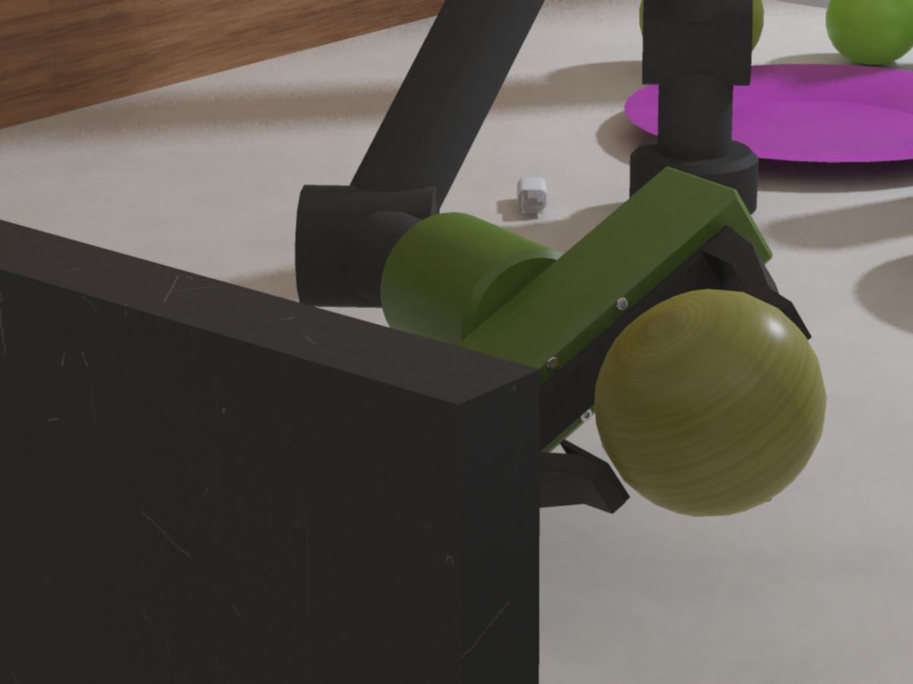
### Say the depth of the plug at (x=532, y=195). Measure in centimetres.
137.5

### i need the depth for the plate at (x=813, y=114)
Measure in centimetres.
156.2

### Estimate how far the plug at (x=532, y=195) lies from the point at (x=644, y=347) in the physical scene. Measure in centimetres.
54.0

### Estimate how far the plate at (x=813, y=114) lies from the point at (x=221, y=663) in the physical scene. Measure in centimetres.
116.5

### Could you check which is nearer to the camera, the point at (x=471, y=365) or the point at (x=682, y=94)?
point at (x=471, y=365)

### From the camera, how far is the point at (x=644, y=347) (centimetres)?
84.1

